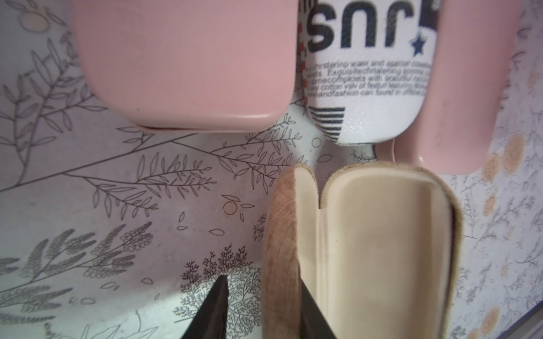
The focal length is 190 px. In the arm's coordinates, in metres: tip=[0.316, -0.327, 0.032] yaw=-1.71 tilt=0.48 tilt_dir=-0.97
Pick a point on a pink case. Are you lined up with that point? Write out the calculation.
Pink case: pixel (187, 65)
Where the gripper would land: (253, 260)
Gap right in the image ≈ -0.030 m
Gap up in the image ≈ 0.088 m
Image right, in the arm's axes = (cos(yaw), sin(yaw)) = (cos(-1.71), sin(-1.71)) = (-0.139, -0.990)
Image up, in the arm's axes = (-sin(yaw), cos(yaw)) = (0.990, -0.139)
Move = gap right × image right + gap up × image up = -0.030 × (-0.139, -0.990) + 0.088 × (0.990, -0.139) = (0.091, 0.017) m
New position = tip + move = (0.316, -0.327) + (0.091, 0.017) = (0.407, -0.310) m
Length of the move = √(0.091² + 0.017²) = 0.093 m
Lined up (within 0.02 m)? 0.093 ≥ 0.02, so no
